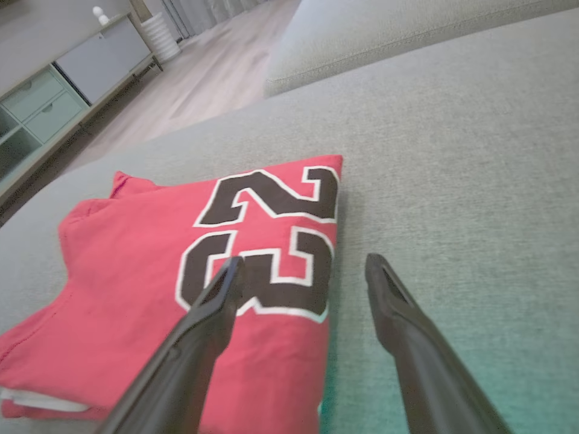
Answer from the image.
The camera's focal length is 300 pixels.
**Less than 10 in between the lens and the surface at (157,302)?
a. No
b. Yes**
b.

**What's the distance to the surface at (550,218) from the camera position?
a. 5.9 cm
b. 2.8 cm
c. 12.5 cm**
c.

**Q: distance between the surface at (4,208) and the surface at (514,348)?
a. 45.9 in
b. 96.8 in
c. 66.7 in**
b.

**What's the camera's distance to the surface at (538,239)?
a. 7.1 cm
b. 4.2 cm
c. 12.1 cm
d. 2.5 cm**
c.

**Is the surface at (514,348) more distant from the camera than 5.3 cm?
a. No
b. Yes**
b.

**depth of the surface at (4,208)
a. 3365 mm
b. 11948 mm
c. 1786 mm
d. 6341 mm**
c.

